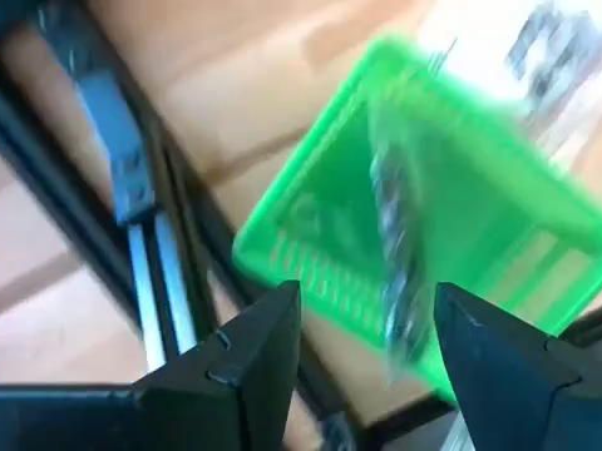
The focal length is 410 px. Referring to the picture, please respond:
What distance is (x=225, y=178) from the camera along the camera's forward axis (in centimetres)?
23.2

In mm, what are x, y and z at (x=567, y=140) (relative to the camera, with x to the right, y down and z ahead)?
(150, -48, 217)

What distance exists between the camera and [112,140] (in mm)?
191

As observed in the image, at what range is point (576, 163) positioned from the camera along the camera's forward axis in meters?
0.222

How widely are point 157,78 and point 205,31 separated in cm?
3.5

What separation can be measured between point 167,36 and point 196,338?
155 millimetres

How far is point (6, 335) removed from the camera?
0.851 ft

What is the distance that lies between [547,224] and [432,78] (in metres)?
0.100

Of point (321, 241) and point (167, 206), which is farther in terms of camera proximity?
point (321, 241)

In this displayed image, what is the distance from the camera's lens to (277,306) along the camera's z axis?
84mm

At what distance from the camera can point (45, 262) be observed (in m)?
0.245

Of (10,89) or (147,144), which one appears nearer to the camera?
(147,144)

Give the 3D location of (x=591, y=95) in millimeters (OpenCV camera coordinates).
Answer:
(158, -71, 209)

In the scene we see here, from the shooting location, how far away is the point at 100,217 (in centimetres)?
22.5

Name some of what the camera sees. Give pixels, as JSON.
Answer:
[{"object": "clear-wrapped slim packet", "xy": [396, 251]}]

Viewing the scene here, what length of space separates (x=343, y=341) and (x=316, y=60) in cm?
16.9

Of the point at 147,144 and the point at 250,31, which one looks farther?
the point at 250,31

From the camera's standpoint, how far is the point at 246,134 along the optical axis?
22.4 centimetres
